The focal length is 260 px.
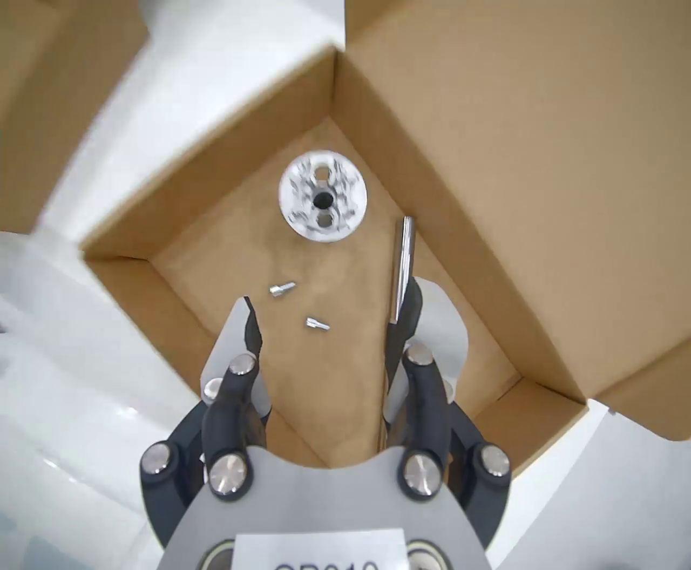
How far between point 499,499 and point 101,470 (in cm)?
33.8

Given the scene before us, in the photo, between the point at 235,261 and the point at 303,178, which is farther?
the point at 235,261

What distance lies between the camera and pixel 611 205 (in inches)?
5.90

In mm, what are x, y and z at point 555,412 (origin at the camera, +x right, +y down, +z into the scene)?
(168, 96, 202)

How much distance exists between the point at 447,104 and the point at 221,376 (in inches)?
7.26

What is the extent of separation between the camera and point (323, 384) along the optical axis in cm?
23.9

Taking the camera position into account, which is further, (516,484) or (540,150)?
(516,484)

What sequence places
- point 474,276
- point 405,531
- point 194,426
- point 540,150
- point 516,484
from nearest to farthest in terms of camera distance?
point 405,531, point 194,426, point 540,150, point 474,276, point 516,484

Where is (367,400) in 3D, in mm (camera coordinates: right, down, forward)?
(23, 103, 243)

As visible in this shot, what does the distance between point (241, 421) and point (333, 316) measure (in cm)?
16.6

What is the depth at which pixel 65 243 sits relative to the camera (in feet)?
0.710

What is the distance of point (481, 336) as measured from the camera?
248mm

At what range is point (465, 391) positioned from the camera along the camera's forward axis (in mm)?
251

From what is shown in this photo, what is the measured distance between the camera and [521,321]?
0.639 ft

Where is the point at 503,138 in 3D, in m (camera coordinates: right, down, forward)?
(0.096, -0.090, 0.150)

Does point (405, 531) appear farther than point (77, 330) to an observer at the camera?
No

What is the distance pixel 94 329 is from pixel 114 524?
7.67 inches

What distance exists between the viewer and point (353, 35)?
0.458 ft

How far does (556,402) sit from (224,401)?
25.2 centimetres

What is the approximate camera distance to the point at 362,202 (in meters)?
0.176

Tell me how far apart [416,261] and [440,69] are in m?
0.140

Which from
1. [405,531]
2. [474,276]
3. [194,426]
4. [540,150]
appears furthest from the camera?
[474,276]

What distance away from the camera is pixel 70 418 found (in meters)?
0.229
